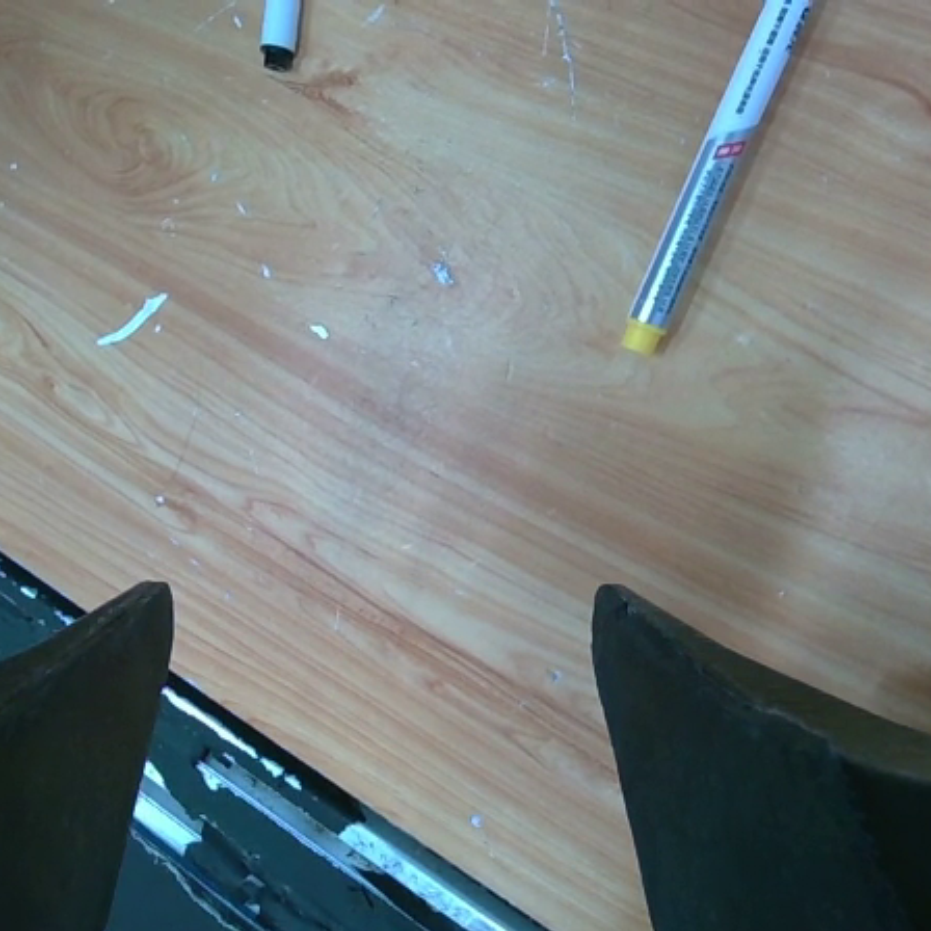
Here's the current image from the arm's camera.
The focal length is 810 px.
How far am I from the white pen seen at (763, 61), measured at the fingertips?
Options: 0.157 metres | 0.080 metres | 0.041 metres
0.157 metres
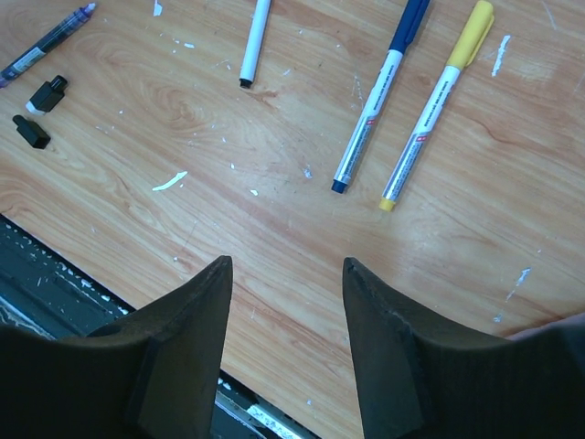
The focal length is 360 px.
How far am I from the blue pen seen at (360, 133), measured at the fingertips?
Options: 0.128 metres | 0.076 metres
0.128 metres
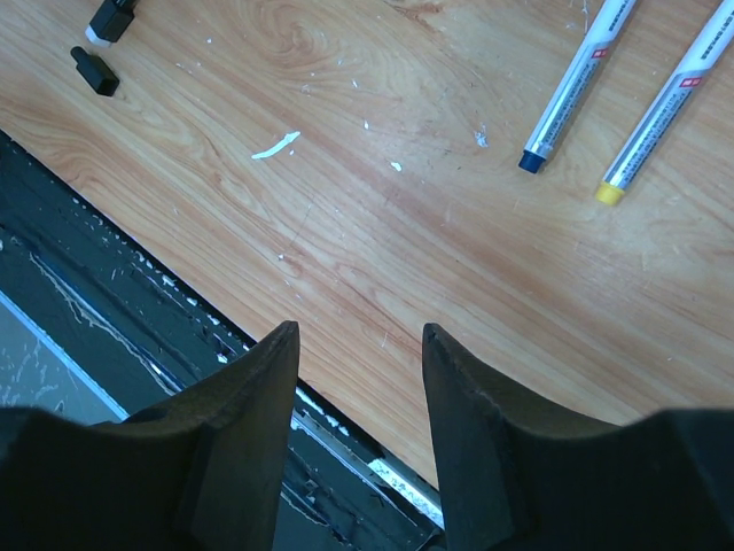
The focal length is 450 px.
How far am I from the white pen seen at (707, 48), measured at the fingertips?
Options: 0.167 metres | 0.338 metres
0.167 metres
